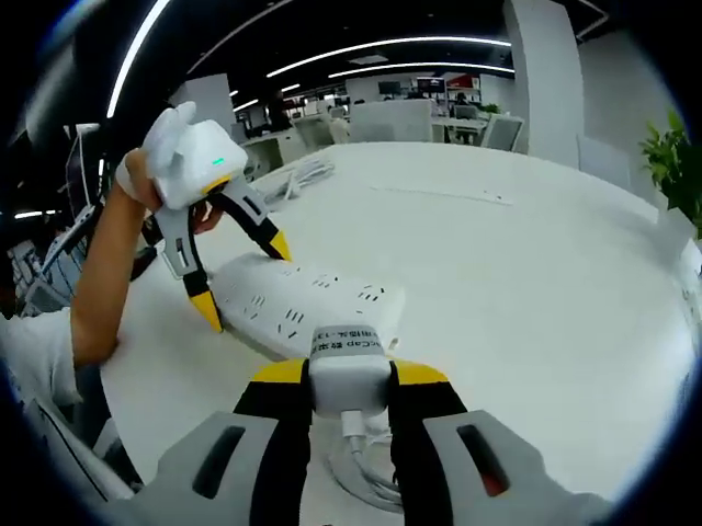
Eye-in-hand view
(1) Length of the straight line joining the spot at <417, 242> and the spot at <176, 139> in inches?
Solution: 10.8 inches
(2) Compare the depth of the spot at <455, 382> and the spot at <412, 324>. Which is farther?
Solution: The spot at <412, 324>
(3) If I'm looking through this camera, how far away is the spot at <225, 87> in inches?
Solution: 125.1 inches
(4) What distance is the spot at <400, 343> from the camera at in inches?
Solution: 6.8 inches
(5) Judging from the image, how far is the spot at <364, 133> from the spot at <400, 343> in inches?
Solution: 46.7 inches
